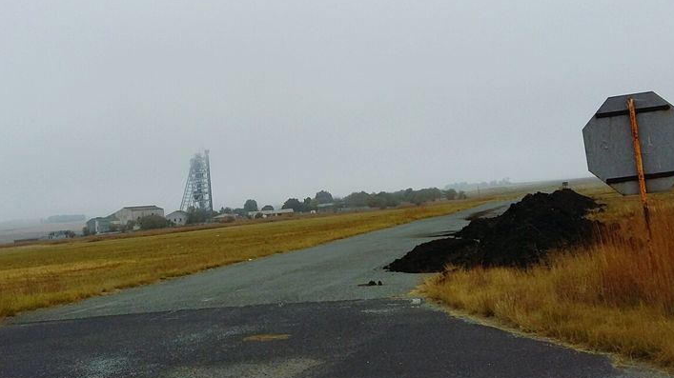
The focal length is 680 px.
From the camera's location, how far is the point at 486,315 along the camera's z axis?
1040cm

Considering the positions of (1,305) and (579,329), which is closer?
(579,329)

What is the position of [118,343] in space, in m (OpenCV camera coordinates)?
(-3.13, 2.21, 9.57)

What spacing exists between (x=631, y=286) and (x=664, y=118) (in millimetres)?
2296

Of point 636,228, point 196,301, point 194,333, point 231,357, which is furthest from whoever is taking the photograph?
point 196,301

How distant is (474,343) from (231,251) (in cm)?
2938

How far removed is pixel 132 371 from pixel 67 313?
24.2ft

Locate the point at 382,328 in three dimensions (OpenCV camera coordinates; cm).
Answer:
(61, 194, 971)

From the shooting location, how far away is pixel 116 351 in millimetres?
8870

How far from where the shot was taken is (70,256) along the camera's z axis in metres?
58.6

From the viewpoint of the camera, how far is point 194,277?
22.4 m

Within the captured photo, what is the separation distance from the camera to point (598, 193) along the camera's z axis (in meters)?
57.6

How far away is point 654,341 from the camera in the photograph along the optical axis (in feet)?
23.7

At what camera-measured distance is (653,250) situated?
383 inches

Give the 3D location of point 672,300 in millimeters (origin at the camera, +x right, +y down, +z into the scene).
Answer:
(4084, 1356, 8850)

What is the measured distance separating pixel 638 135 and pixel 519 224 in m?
9.04

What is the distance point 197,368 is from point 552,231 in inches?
449

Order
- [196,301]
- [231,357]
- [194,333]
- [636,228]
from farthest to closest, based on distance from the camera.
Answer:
[196,301], [636,228], [194,333], [231,357]

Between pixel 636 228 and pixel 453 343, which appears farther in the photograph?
pixel 636 228

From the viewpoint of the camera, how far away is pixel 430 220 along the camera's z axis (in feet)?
196

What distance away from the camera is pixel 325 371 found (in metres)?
7.19

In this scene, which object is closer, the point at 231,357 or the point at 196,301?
the point at 231,357

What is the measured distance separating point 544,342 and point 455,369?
1775 millimetres
